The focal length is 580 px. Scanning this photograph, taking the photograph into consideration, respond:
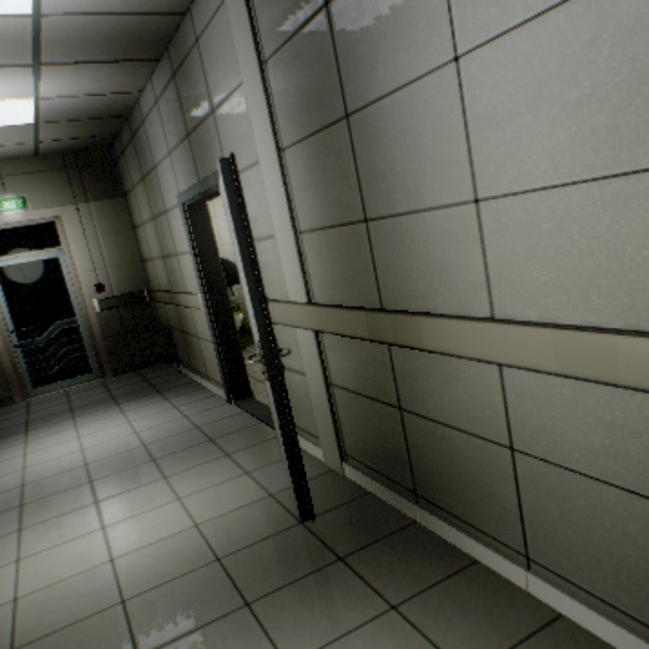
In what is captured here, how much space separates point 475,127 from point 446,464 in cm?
153

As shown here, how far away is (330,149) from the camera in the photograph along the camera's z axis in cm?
297

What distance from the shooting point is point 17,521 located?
4259 mm

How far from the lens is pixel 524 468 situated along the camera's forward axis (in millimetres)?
2214

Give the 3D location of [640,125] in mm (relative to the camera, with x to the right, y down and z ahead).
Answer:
(823, -513, 1478)

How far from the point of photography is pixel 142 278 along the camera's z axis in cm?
916

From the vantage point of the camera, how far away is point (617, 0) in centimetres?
146

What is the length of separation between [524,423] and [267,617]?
1.44 metres

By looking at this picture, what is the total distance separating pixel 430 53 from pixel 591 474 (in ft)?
5.25

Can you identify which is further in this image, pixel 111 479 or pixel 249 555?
pixel 111 479

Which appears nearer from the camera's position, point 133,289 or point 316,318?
point 316,318

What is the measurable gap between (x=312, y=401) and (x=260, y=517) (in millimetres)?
867

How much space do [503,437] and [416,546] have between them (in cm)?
91

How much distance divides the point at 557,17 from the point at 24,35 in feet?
12.9

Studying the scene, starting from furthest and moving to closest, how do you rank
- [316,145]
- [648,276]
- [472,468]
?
1. [316,145]
2. [472,468]
3. [648,276]

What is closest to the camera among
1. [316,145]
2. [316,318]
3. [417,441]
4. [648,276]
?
[648,276]

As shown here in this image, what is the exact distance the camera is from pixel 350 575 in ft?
8.99

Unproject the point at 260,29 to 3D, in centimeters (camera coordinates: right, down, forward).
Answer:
(-35, -165, 336)

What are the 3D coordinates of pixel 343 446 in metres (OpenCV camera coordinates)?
(0.13, 0.81, 3.81)

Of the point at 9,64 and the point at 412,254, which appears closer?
the point at 412,254

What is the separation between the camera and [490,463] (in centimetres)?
241

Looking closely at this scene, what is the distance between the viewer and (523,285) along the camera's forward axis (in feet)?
6.53

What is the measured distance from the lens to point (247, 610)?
265cm
